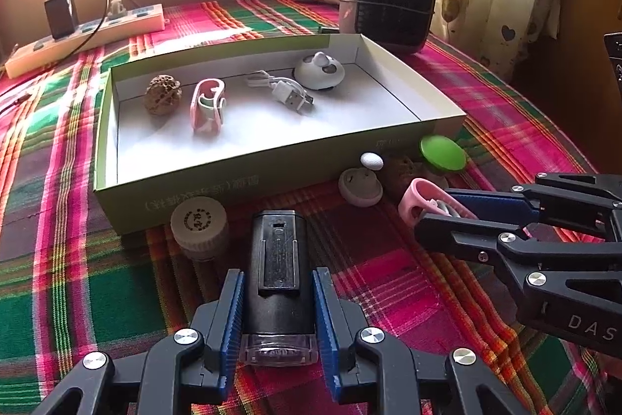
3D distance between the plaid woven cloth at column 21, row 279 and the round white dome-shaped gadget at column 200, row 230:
11.7 cm.
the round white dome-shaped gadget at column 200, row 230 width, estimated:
2.5 cm.
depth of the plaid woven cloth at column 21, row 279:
12.6 cm.
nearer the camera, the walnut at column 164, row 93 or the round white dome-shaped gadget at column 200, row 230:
The round white dome-shaped gadget.
